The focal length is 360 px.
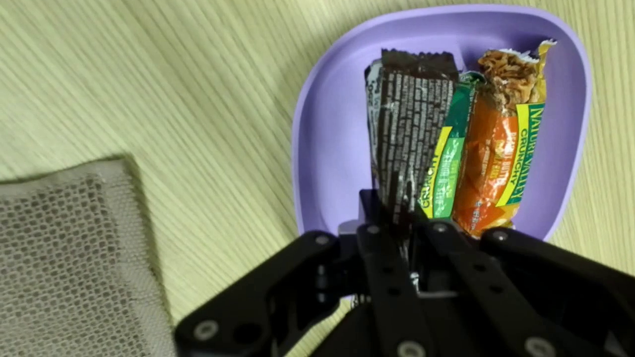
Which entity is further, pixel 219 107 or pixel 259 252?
pixel 259 252

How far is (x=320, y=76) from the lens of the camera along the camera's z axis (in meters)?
0.200

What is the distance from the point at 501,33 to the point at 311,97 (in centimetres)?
11.7

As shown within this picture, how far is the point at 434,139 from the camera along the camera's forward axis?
0.128 m

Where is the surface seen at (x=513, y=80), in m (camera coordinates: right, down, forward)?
(0.108, -0.053, 0.204)

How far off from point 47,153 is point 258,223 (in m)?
0.123

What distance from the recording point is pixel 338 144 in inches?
8.91

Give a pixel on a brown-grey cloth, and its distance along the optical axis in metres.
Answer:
[64, 263], 0.217 metres

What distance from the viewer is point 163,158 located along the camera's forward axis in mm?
209

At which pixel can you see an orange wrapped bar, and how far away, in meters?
[488, 158], 0.217 meters

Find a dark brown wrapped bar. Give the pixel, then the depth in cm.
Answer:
(416,124), 12.6 cm

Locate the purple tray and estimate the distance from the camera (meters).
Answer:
[327,134], 0.223 meters

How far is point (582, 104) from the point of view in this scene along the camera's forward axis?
22.0 cm

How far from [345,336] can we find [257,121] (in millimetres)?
154

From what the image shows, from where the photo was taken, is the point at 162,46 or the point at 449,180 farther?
the point at 449,180

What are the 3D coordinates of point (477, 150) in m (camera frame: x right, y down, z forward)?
(0.096, -0.015, 0.221)

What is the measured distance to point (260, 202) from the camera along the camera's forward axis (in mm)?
232

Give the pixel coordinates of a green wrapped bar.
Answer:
[448, 164]

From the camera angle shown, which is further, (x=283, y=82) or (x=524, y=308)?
(x=283, y=82)

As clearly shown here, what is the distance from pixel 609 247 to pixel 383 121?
308mm

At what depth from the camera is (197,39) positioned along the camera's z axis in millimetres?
190

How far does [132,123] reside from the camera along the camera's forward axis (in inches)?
7.83
